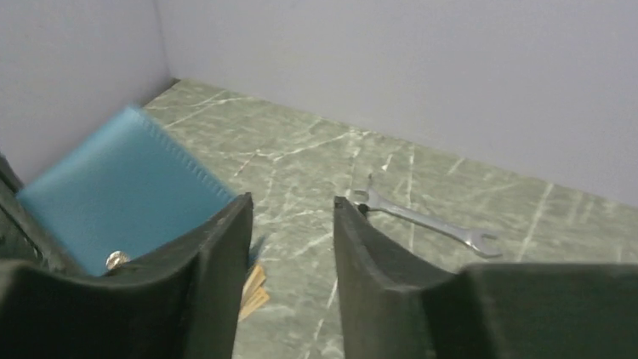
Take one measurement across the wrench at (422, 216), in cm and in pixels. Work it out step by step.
Actual size ~ 21.5 cm
Endpoints: (365, 189), (500, 254)
Apparent size = sqrt((500 - 365)**2 + (254 - 189)**2) = 150 px
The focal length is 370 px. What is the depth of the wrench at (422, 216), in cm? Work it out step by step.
Distance from the camera = focal length * actual size / apparent size = 370 * 21.5 / 150 = 53.0 cm
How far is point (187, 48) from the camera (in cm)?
80.3
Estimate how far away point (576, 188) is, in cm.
62.4
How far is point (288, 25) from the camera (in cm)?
66.5
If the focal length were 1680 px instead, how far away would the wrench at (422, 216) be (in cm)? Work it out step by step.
Distance from the camera = focal length * actual size / apparent size = 1680 * 21.5 / 150 = 240.8 cm
